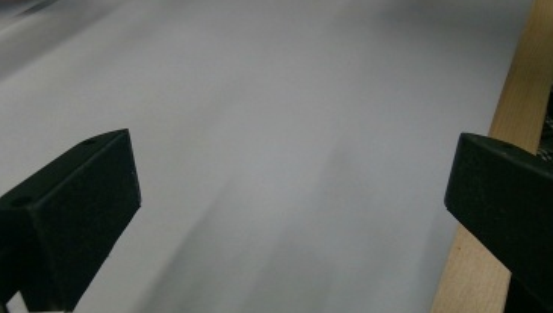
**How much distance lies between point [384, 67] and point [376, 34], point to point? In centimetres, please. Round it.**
About 3 centimetres

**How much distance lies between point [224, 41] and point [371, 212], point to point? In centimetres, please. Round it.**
About 13 centimetres

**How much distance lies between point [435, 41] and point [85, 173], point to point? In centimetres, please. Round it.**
About 21 centimetres

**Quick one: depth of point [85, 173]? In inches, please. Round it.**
About 3 inches

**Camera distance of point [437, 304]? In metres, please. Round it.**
About 0.13 metres

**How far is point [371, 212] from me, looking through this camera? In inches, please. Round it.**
About 6 inches

